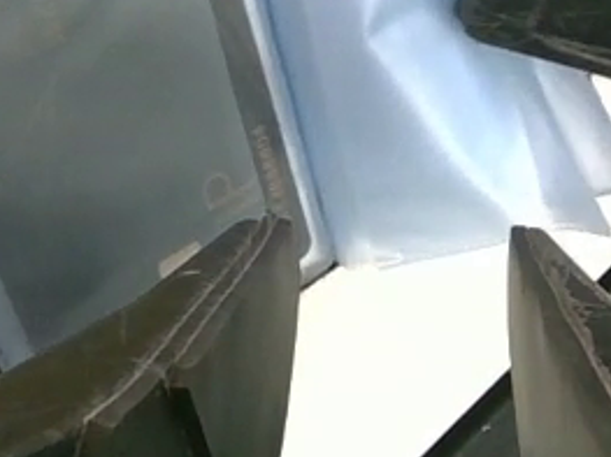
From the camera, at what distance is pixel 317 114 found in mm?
183

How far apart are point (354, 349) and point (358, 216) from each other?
38 millimetres

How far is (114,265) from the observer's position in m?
0.17

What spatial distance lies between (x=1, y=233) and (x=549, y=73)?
9.8 centimetres

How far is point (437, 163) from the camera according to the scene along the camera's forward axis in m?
0.18

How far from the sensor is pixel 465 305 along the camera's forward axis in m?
0.24

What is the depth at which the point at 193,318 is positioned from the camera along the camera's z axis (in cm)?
10.5

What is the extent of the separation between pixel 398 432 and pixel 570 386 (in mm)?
155

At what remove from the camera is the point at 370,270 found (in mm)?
216

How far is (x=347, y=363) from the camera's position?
22.0cm

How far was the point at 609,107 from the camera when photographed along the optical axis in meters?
0.25

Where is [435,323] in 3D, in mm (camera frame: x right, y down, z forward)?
(31, 22, 234)

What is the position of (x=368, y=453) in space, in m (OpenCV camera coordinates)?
(0.015, 0.050, 0.233)

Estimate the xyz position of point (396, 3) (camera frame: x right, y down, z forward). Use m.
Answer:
(0.016, -0.039, 0.170)

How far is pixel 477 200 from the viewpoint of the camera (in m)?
0.18
